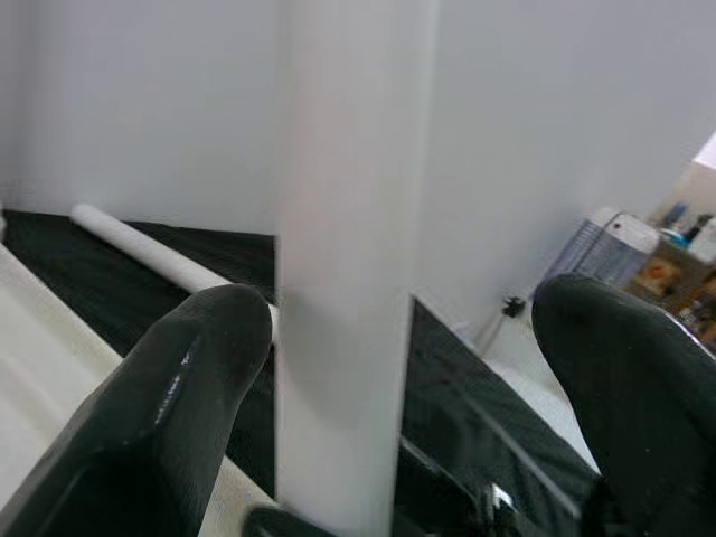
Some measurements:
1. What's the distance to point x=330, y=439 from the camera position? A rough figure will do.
The depth is 0.10 m.
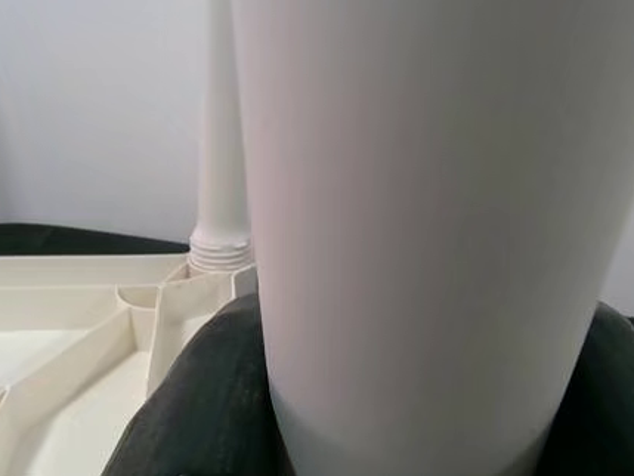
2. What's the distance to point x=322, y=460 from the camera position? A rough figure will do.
The depth is 0.06 m.
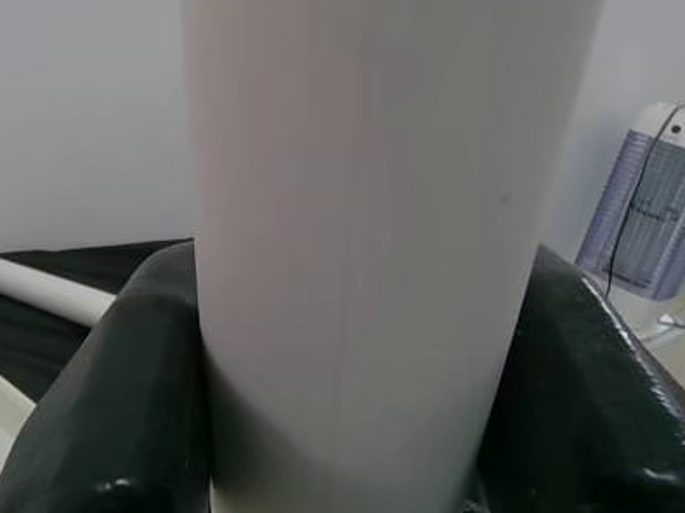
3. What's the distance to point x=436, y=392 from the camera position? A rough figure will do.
The depth is 0.07 m.
